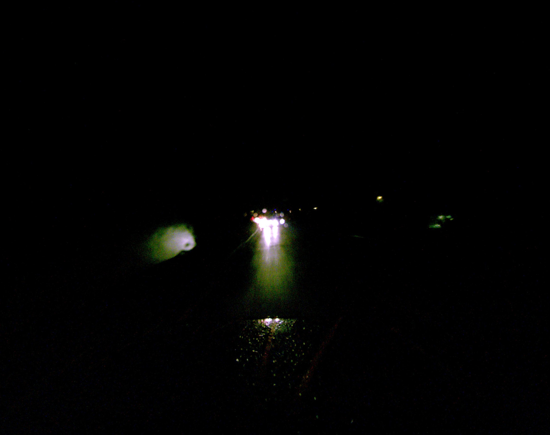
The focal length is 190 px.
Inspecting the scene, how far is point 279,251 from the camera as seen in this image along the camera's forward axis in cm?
943

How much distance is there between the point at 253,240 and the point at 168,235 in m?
7.47

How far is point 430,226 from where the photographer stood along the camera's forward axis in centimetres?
6096

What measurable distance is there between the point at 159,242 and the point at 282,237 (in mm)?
9601

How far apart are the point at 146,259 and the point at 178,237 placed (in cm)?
262

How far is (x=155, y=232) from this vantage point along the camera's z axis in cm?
635

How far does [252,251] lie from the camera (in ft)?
32.4

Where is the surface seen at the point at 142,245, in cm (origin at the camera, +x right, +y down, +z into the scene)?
(-380, 74, 549)

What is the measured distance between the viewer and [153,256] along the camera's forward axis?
19.6 ft

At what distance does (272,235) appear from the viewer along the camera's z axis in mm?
18013

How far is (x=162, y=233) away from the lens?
6.78 metres

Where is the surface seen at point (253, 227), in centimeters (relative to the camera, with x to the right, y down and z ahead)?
(-343, 120, 2956)

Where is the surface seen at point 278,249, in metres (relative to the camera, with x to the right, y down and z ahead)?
(0.13, 1.55, 10.02)

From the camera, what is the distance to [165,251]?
6.81 m

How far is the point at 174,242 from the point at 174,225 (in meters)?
0.66

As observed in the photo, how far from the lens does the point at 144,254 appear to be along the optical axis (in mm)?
5567
